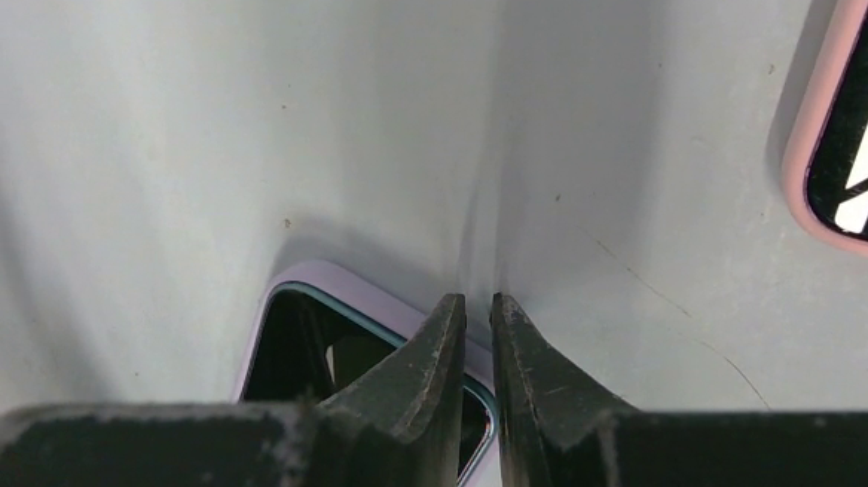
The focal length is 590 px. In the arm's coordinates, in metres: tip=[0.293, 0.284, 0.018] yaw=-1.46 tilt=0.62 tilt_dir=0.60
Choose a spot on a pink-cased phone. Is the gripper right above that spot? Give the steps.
Pink-cased phone: at (813, 121)
Spot straight below the gripper: (483, 293)
Offset right in the picture ≈ 0.069 m
Offset up in the picture ≈ 0.050 m
Picture right, in the arm's axes = (cos(yaw), sin(yaw)) = (cos(-1.46), sin(-1.46)) = (0.111, -0.994)
Picture up, in the arm's axes = (-sin(yaw), cos(yaw)) = (0.994, 0.111)
Move = offset right × picture right + offset up × picture up = 0.069 × (0.111, -0.994) + 0.050 × (0.994, 0.111) = (0.057, -0.063) m
Target = tip + move = (0.293, 0.284) + (0.057, -0.063) = (0.350, 0.221) m
Distance to move = √(0.057² + (-0.063)²) = 0.085 m
Lined up (within 0.02 m)? 0.085 ≥ 0.02, so no
